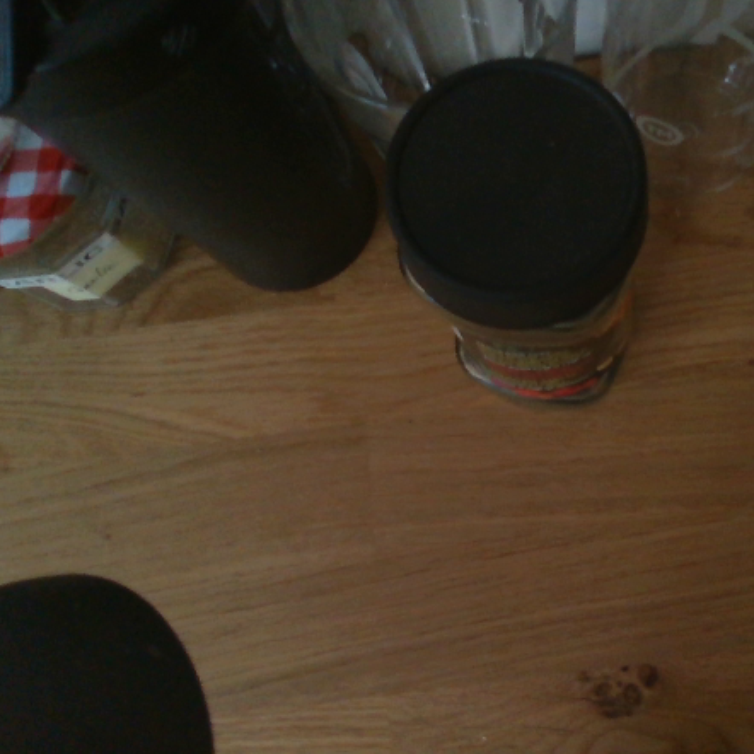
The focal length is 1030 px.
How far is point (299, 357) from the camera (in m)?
0.416
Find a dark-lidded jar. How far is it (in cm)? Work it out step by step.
Pixel: (517, 198)
Edges: (394, 230), (643, 230)
Span in the image = 643 - 394 = 249 px
Actual span: about 6.1 cm
Distance = focal length * actual span / span in the image = 1030 * 6.1 / 249 = 25.2 cm
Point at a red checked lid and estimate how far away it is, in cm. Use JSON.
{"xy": [24, 181], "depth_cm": 33.5}
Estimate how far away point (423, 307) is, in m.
0.418
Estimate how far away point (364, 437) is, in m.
0.405
